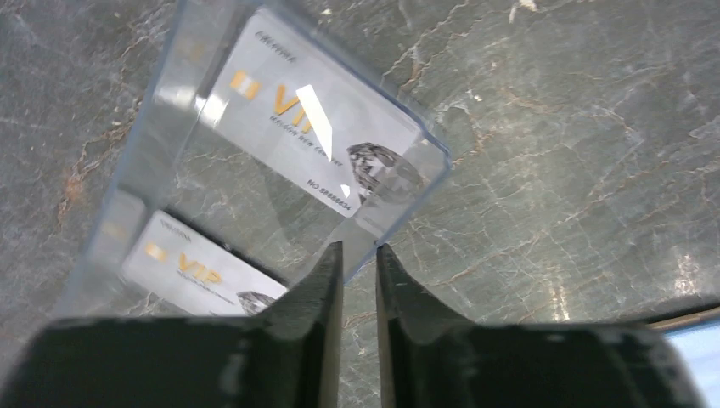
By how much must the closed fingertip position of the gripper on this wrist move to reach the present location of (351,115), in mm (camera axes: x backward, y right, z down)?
(-27, -5, -62)

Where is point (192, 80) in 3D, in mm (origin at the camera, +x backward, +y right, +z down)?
(-170, -81, -58)

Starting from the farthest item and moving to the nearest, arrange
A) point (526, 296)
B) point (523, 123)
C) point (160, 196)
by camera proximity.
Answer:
point (526, 296) > point (160, 196) > point (523, 123)

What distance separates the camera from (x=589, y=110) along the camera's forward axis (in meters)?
0.171

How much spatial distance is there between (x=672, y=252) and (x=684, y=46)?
4.42 inches

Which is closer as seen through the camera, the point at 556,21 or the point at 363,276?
the point at 556,21

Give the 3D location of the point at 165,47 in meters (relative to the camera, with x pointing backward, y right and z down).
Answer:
(-0.163, -0.090, -0.071)

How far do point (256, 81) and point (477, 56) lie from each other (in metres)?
0.101

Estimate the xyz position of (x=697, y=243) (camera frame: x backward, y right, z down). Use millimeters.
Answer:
(-202, 184, 21)

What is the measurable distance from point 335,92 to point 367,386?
209 millimetres

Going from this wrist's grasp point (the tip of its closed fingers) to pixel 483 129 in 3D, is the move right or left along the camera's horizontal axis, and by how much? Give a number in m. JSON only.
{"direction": "right", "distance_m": 0.059}

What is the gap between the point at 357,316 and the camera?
238 mm

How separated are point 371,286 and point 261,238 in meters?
0.071

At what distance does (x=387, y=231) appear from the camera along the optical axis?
0.678 ft

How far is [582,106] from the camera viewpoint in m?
0.171

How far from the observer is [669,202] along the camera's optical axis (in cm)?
19.2

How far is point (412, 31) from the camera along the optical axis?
15.8 cm

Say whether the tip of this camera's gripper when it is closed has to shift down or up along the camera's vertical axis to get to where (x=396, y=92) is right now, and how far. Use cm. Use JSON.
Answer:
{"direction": "up", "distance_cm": 7.1}

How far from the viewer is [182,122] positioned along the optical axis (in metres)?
0.180

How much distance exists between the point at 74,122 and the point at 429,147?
0.177 metres

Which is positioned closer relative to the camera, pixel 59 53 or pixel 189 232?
pixel 59 53

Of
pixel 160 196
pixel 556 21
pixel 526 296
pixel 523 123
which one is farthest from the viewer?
pixel 526 296

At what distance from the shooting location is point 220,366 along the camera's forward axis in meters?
0.031

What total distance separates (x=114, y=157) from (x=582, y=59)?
0.762ft

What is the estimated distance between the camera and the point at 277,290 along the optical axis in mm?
229

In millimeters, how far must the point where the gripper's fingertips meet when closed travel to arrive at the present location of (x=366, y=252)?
65
